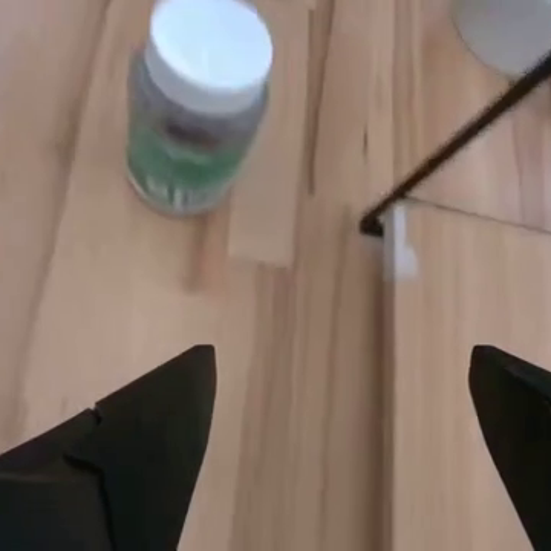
What translation, sideways and vertical only, points the jaws at the green white-capped bottle near column 199, row 71? (Unit: m) Number only. Positive means right and down. Answer: (-0.051, -0.064)
How far forward must the end effector still travel before its fingertips come level with the green white-capped bottle near column 199, row 71? (Unit: m) Number only. Answer: 0.112
